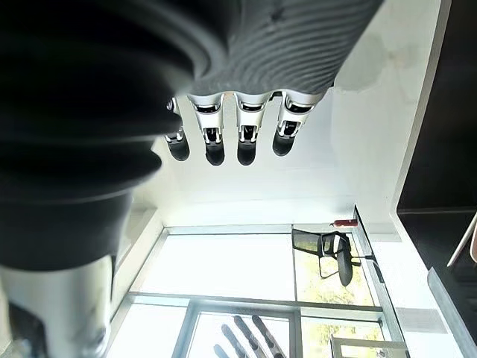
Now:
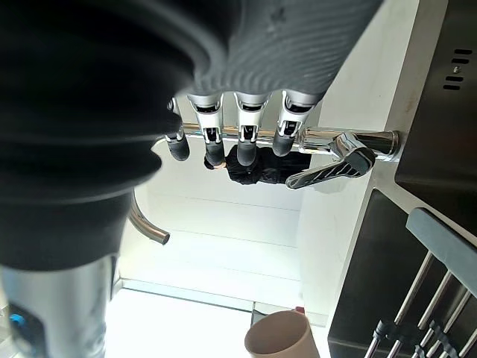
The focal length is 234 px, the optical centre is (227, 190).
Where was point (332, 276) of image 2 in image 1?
[388, 154]
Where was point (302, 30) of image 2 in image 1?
on the gripper
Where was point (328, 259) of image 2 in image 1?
[379, 139]
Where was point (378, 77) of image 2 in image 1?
out of view
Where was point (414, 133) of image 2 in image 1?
out of view
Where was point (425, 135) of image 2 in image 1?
out of view
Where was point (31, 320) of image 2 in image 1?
on the gripper
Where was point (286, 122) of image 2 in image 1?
on the gripper
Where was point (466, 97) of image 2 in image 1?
out of view
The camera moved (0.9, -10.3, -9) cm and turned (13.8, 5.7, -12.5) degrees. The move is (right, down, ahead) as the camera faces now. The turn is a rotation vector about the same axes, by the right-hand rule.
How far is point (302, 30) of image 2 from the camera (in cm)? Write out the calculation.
Same point in image 1: it moves with the camera, so can't triangulate
Estimated depth ≈ 6.8 cm
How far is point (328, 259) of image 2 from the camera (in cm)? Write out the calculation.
Same point in image 1: (379, 139)
Lens distortion: small
With the camera's turn undone = (379, 139) rotated by (-13.8, -5.7, 12.5) degrees = (348, 226)
Parallax in y = 226 − 259 = -33 px
Pixels from centre = 226 − 190 = 36 px
Depth = (focal length × move down − pixels from centre × move ahead) ÷ parallax = (234 × (-10.3) − 36 × (-9)) ÷ (-33) = (-2410.2 − (-324)) ÷ (-33) = -2086.2 ÷ (-33) = 63.2 cm
